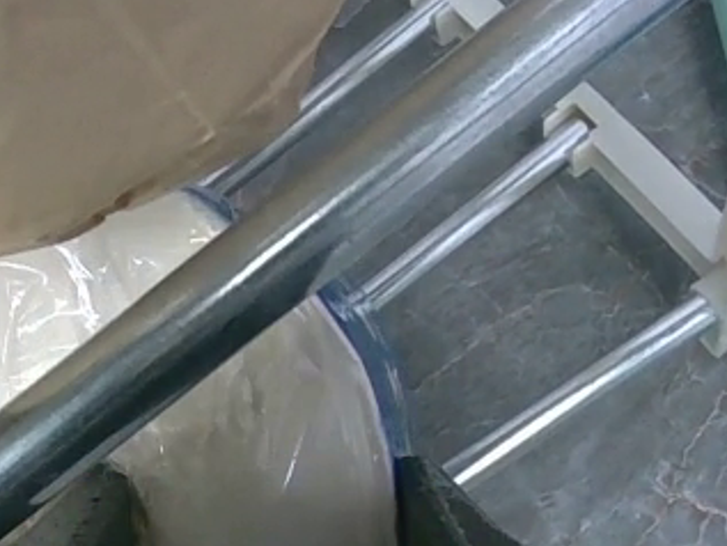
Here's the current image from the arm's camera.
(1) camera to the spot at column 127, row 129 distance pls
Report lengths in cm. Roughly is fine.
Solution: About 9cm
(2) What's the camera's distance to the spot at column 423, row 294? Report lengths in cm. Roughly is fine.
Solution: About 29cm
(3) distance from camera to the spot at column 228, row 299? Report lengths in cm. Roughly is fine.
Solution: About 9cm
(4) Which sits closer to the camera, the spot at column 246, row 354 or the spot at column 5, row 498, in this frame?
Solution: The spot at column 5, row 498
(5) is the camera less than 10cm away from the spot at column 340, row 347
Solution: Nope
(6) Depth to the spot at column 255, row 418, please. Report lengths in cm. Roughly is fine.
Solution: About 13cm
